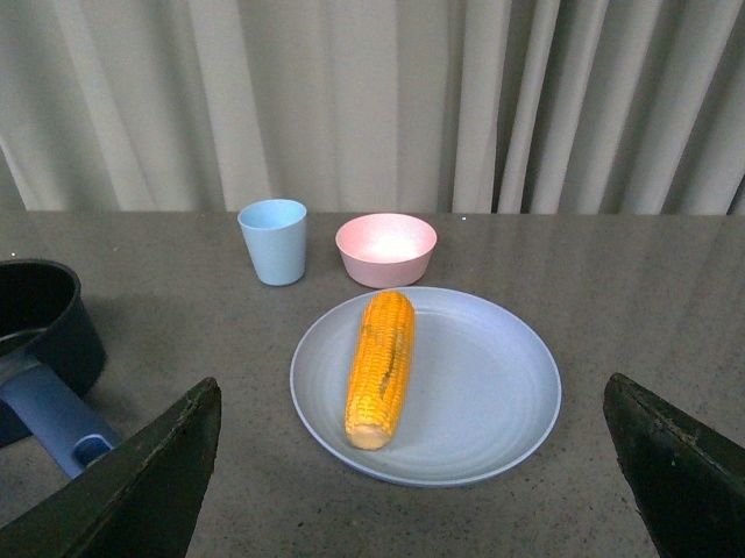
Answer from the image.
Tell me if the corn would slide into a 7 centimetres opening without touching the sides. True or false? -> true
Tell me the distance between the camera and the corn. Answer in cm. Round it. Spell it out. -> thirty-seven centimetres
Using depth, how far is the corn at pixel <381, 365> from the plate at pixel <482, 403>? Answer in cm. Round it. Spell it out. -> ten centimetres
